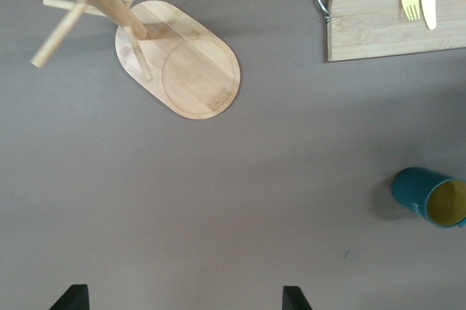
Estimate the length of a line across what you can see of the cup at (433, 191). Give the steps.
Real size ≈ 7.7 cm
Opposite edges: (426, 219), (439, 174)
Size in pixels = sqrt((439 - 426)^2 + (219 - 174)^2) = 47 px
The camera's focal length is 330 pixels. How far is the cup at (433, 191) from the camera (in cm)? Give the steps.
Depth = focal length * real size / size in pixels = 330 * 7.7 / 47 = 54.1 cm
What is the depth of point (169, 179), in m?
0.595
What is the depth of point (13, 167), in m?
0.586
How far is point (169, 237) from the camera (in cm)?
62.4
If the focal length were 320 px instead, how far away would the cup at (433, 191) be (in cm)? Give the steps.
Depth = focal length * real size / size in pixels = 320 * 7.7 / 47 = 52.4 cm
